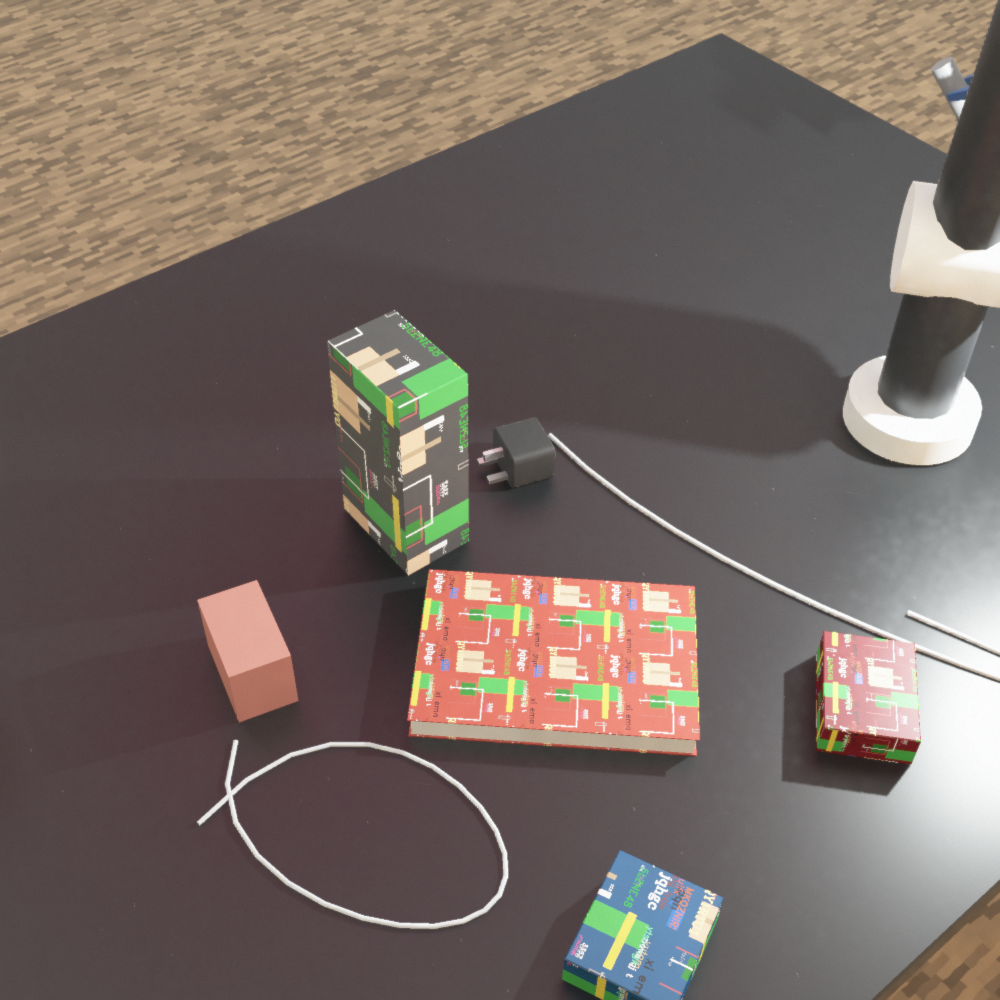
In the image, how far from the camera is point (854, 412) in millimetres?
1158

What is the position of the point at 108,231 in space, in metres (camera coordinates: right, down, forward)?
(-0.710, -0.487, 2.432)

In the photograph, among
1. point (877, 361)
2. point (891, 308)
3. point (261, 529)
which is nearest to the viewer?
point (261, 529)

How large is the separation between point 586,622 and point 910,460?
342 millimetres

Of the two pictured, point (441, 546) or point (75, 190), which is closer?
point (441, 546)

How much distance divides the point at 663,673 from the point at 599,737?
2.76 inches

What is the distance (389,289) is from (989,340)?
575 millimetres

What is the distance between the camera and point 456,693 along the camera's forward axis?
958 millimetres

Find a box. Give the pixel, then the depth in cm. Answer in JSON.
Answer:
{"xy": [867, 698], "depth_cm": 94.8}

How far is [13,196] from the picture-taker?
2.505 metres

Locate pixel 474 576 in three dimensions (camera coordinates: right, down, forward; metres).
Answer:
(-0.020, 0.059, 1.034)

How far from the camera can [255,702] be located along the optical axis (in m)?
0.956

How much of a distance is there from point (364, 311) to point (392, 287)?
0.045 m

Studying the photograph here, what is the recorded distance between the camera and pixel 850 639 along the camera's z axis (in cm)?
98.4

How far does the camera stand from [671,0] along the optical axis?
3.076m

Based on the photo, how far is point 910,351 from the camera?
1101 mm

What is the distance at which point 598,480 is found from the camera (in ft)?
3.717

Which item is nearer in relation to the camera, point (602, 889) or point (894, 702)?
point (602, 889)
